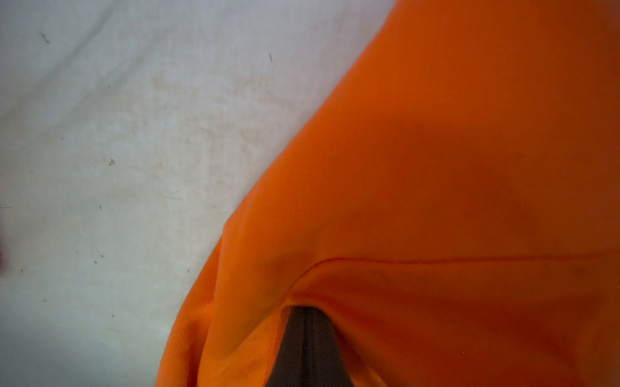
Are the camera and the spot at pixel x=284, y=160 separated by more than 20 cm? no
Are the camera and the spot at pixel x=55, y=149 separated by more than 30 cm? no
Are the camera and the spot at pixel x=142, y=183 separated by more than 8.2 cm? yes
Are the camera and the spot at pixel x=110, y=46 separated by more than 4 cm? yes
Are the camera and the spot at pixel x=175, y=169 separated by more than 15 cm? no
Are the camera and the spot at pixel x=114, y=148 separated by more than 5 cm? yes
